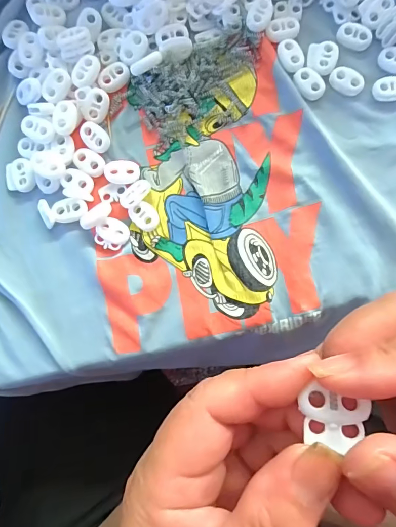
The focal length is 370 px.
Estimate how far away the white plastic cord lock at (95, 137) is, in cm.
24.0
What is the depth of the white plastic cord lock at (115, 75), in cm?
24.4
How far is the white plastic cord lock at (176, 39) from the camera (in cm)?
24.2
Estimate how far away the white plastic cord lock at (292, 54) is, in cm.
23.9
